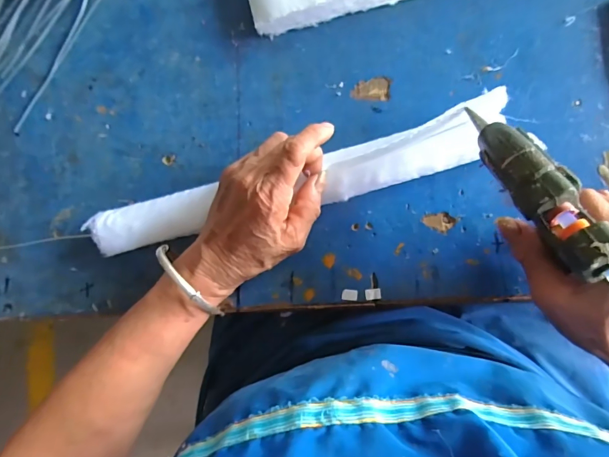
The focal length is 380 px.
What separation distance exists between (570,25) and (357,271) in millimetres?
256

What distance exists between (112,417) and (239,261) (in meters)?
0.138

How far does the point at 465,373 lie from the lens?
21.2 centimetres

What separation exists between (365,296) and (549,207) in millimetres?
147

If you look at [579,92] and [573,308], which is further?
[579,92]

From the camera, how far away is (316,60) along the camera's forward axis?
31.9cm

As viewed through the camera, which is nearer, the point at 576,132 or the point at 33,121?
the point at 576,132

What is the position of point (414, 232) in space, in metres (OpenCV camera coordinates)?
(0.089, 0.004, 0.300)

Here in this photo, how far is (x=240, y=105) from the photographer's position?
0.327 m

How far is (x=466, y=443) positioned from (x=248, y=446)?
0.319ft

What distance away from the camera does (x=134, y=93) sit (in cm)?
34.1

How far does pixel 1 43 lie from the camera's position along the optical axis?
34.7 centimetres

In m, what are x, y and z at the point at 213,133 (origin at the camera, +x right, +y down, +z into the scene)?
(-0.078, -0.081, 0.328)

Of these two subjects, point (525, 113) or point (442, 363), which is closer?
point (442, 363)

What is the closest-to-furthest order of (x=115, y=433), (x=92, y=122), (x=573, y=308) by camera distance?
(x=573, y=308) → (x=115, y=433) → (x=92, y=122)

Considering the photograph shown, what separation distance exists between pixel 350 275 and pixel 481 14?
237 mm

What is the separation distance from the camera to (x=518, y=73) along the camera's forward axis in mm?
298

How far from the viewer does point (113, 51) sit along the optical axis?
34.5 centimetres

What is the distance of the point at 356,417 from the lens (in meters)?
0.179

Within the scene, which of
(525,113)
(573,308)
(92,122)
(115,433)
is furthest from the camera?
(92,122)

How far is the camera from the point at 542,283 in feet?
0.744

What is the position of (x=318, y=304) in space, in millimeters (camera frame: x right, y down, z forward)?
(11, 63, 307)

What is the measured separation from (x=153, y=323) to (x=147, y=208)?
0.094m
